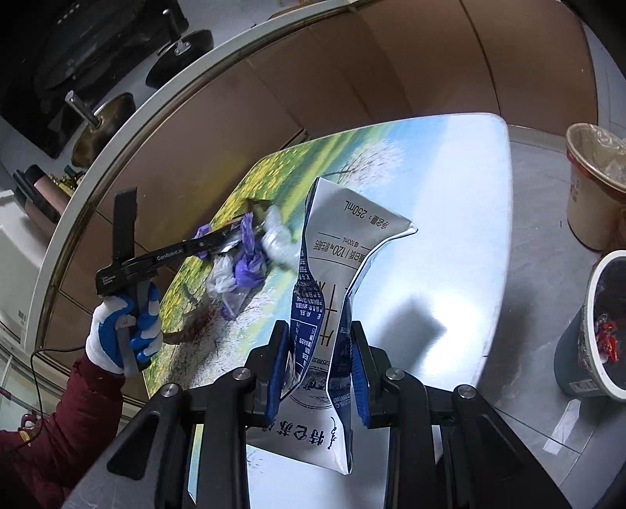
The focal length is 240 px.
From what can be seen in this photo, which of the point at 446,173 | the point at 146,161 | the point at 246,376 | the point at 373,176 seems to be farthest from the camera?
the point at 146,161

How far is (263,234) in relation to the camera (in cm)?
28.2

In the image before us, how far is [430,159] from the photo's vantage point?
0.23 metres

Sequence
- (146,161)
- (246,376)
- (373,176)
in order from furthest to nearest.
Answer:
(146,161) → (373,176) → (246,376)

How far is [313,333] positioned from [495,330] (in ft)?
0.38

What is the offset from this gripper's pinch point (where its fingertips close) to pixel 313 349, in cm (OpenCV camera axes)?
(-0.3, 0.0, -2.6)

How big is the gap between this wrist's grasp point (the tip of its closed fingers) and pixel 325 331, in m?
0.02

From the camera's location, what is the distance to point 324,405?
98mm

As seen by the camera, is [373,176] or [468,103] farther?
[468,103]

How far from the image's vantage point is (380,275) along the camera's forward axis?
196mm

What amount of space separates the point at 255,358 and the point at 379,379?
0.159 feet

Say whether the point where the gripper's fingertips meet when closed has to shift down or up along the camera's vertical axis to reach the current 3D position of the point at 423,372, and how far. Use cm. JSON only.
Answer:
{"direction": "down", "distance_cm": 3.2}

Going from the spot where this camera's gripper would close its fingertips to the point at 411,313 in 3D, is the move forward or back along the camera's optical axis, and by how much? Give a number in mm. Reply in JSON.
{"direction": "forward", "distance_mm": 34}

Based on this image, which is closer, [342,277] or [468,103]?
[342,277]

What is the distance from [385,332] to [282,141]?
0.66 m

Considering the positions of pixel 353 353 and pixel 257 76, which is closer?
pixel 353 353

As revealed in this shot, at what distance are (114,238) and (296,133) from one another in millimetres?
629

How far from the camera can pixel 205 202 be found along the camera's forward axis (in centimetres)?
57.9

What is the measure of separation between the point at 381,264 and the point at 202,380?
0.25 meters

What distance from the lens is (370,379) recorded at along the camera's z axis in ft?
0.25

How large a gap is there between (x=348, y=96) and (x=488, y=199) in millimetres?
781

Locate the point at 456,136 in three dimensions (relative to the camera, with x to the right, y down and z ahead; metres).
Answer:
(0.167, -0.158, 0.227)

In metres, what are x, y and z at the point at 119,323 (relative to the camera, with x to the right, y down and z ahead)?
(-0.226, 0.063, 0.199)

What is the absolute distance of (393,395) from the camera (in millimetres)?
70

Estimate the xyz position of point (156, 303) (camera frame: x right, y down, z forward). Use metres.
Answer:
(-0.192, 0.043, 0.239)

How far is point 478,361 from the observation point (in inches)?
4.61

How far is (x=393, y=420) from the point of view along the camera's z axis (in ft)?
0.20
